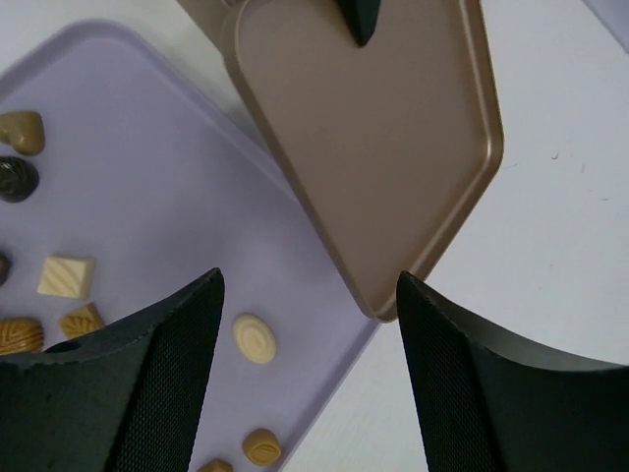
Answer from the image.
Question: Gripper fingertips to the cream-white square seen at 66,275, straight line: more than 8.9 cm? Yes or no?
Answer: Yes

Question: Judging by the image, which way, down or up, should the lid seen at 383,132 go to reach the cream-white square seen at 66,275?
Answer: down

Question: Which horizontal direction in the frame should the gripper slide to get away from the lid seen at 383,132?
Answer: left

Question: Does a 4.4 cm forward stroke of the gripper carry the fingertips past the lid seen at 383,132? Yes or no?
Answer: No

